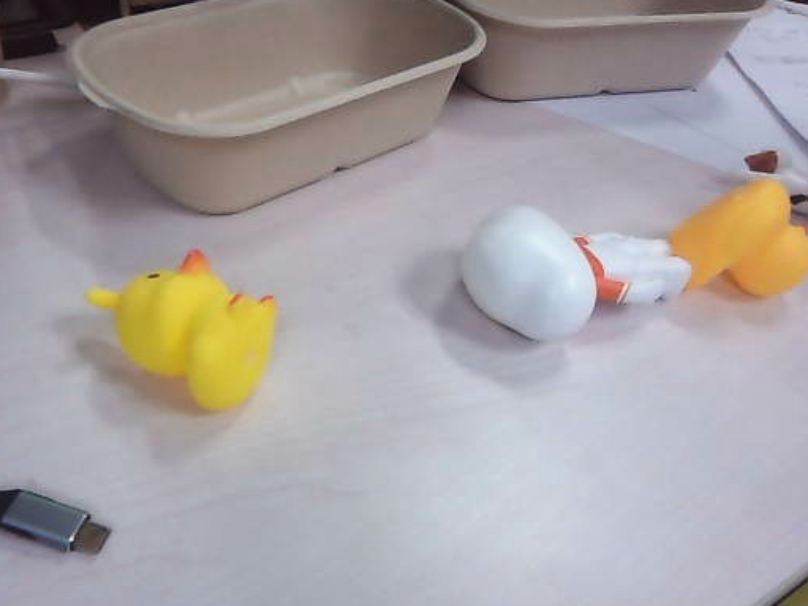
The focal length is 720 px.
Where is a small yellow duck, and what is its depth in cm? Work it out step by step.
Pixel: (182, 325)
Edge pixels: (131, 280), (263, 370)
Apparent span = sqrt((263 - 131)**2 + (370 - 280)**2) = 160 px
Real span ~ 5.0 cm
Distance from the camera = focal length * real span / apparent span = 720 * 5.0 / 160 = 22.5 cm
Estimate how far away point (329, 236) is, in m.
0.299
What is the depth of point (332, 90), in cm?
38.6
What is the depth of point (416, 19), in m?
0.362
